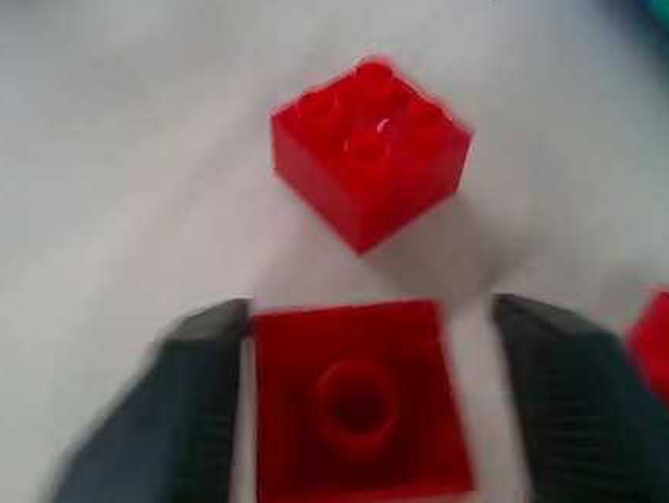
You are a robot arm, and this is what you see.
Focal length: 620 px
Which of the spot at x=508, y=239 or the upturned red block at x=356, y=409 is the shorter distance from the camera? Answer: The upturned red block at x=356, y=409 is in front.
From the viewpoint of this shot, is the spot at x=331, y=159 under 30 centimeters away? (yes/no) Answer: yes
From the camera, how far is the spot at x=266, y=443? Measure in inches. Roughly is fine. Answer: 4 inches or so.
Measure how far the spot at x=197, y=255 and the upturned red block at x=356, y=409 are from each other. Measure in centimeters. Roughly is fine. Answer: Around 6 centimeters.
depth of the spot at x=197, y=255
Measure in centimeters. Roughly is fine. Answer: It's roughly 15 centimeters from the lens.
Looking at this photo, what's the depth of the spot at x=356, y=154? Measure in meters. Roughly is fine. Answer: 0.13 meters, roughly.
